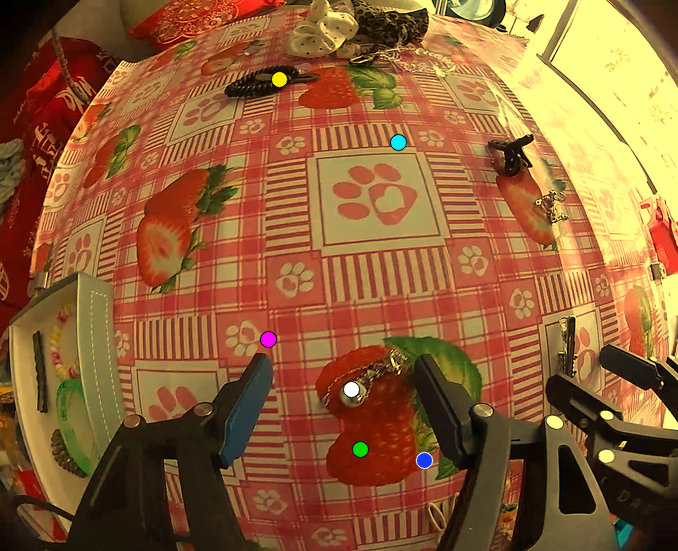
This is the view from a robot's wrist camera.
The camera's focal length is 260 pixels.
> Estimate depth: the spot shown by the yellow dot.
Maybe 6.5 in.
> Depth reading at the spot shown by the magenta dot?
It's roughly 5.0 in from the lens.
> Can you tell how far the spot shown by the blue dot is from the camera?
About 4.4 in from the camera.
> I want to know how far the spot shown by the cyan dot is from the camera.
Estimated at 6.1 in.
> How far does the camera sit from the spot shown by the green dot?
Roughly 4.5 in from the viewpoint.
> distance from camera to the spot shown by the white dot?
Around 4.5 in.
